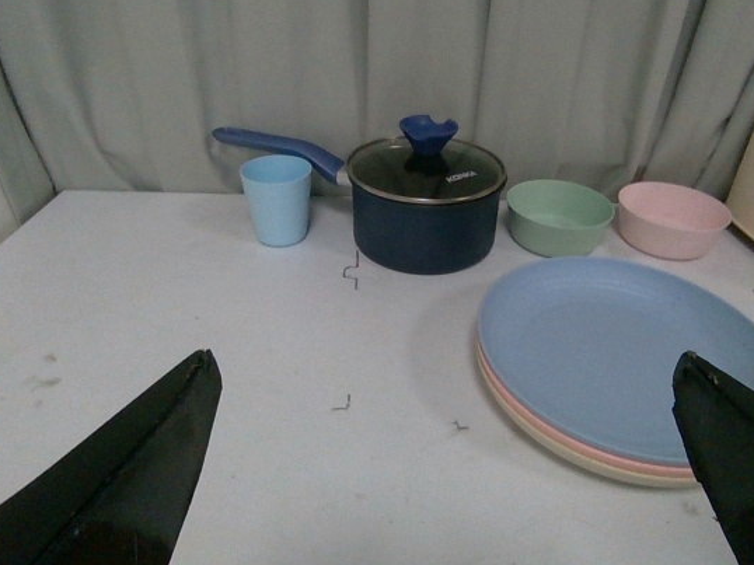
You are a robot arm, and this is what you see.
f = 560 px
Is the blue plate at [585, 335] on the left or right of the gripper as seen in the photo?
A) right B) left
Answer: A
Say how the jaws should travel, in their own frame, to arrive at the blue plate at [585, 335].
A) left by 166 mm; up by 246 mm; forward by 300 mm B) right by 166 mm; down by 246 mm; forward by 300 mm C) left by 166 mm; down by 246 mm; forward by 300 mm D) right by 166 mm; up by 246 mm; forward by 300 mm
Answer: B
